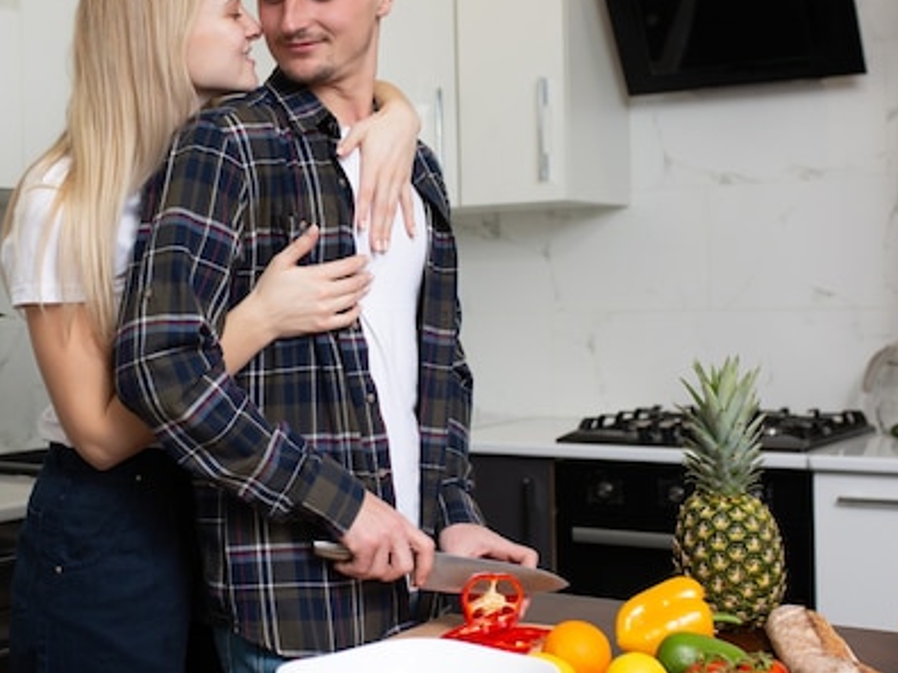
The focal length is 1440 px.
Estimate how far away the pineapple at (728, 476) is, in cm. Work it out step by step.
Opposite edges: (700, 362), (740, 626)
Real size ≈ 29.9 cm
Size in the image = sqrt((740 - 700)^2 + (626 - 362)^2) = 267 px
Distance = focal length * real size / size in the image = 1440 * 29.9 / 267 = 161.3 cm
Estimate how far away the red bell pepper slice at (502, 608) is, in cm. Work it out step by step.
Opposite edges: (444, 633), (548, 633)
Real size ≈ 10.3 cm
Size in the image = 548 - 444 = 104 px
Distance = focal length * real size / size in the image = 1440 * 10.3 / 104 = 142.6 cm
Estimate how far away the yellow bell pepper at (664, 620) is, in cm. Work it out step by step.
Opposite edges: (614, 640), (711, 608)
Real size ≈ 10.0 cm
Size in the image = sqrt((711 - 614)^2 + (640 - 608)^2) = 102 px
Distance = focal length * real size / size in the image = 1440 * 10.0 / 102 = 141.2 cm
